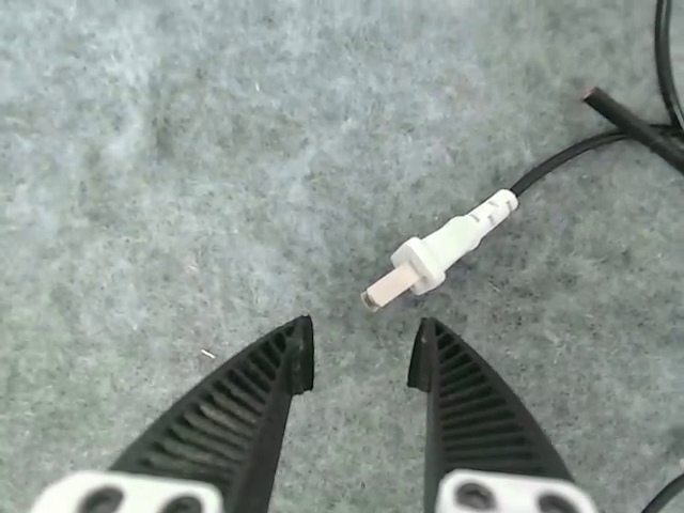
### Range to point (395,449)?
15.1 centimetres

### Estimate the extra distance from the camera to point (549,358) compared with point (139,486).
8.2 centimetres

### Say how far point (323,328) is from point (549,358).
7.1 centimetres

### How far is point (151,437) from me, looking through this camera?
8.1 centimetres

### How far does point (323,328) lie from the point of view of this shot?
14.8 centimetres

